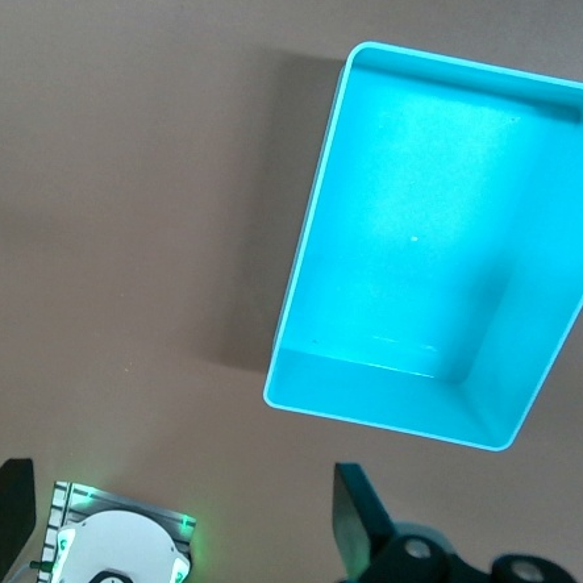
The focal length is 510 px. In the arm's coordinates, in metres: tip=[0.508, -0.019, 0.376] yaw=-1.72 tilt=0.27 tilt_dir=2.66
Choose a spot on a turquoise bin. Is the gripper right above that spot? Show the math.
Turquoise bin: at (475, 192)
Spot straight below the gripper: (242, 209)
Error right in the picture ≈ 0.226 m
Error up in the picture ≈ 0.021 m
Picture right, in the arm's axes = (cos(yaw), sin(yaw)) = (cos(-1.72), sin(-1.72)) = (-0.149, -0.989)
Picture up, in the arm's axes = (-sin(yaw), cos(yaw)) = (0.989, -0.149)
Move = error right × picture right + error up × picture up = 0.226 × (-0.149, -0.989) + 0.021 × (0.989, -0.149) = (-0.013, -0.227) m
New position = tip + move = (0.508, -0.019) + (-0.013, -0.227) = (0.495, -0.246) m
Distance to move = √((-0.013)² + (-0.227)²) = 0.227 m
Lined up (within 0.02 m)? 0.227 ≥ 0.02, so no
